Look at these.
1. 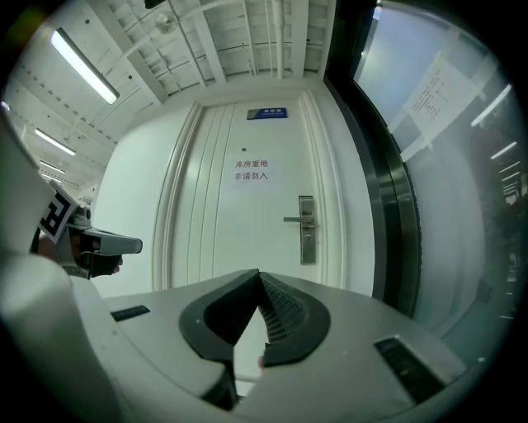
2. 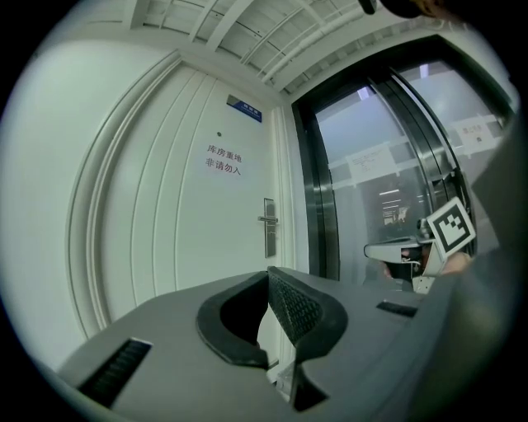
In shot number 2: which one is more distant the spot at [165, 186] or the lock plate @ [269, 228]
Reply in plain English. Of the two, the spot at [165, 186] and the lock plate @ [269, 228], the farther is the lock plate @ [269, 228].
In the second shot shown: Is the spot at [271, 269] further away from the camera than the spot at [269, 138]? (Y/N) N
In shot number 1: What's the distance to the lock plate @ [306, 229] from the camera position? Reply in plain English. The distance between the lens and the lock plate @ [306, 229] is 0.574 meters.
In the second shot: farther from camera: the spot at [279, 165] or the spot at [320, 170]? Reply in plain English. Out of the spot at [279, 165] and the spot at [320, 170], the one further from the camera is the spot at [320, 170].
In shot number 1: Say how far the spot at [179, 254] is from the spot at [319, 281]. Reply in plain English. The segment joining the spot at [179, 254] and the spot at [319, 281] has a length of 0.734 meters.
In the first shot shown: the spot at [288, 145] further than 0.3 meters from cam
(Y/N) Y
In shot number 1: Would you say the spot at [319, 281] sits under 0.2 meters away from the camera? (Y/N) N
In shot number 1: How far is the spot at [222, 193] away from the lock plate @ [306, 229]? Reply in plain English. Going straight from the spot at [222, 193] to the lock plate @ [306, 229] covers 0.476 meters.
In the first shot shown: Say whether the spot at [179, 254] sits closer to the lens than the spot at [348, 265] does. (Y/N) N
